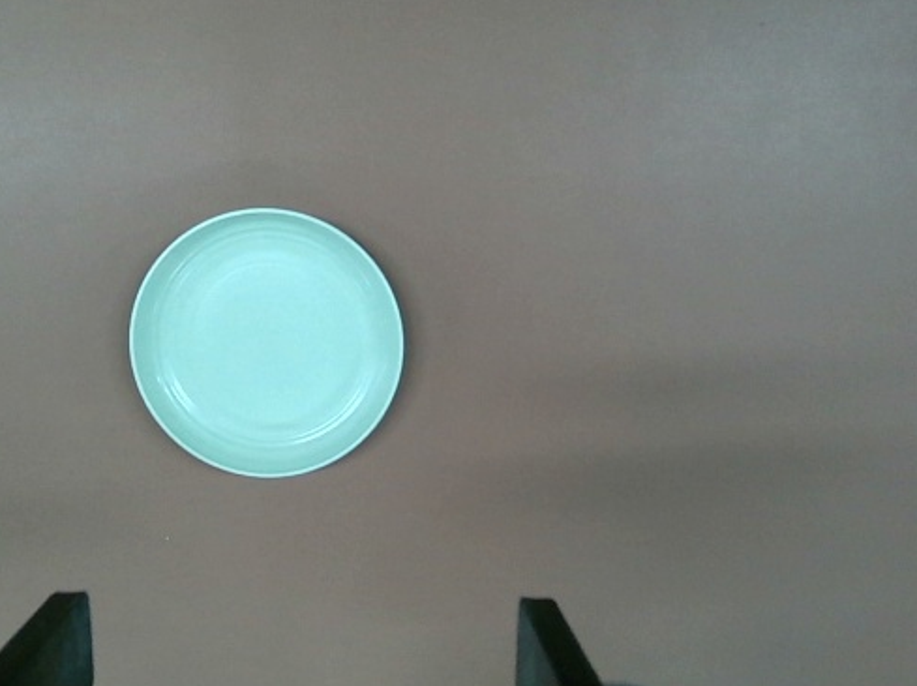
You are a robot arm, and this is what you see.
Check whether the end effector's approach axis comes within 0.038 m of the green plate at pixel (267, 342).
no
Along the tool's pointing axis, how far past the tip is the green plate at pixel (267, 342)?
38.8 cm along the approach axis.
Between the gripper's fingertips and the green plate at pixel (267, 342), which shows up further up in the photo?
The green plate at pixel (267, 342) is further up in the photo.
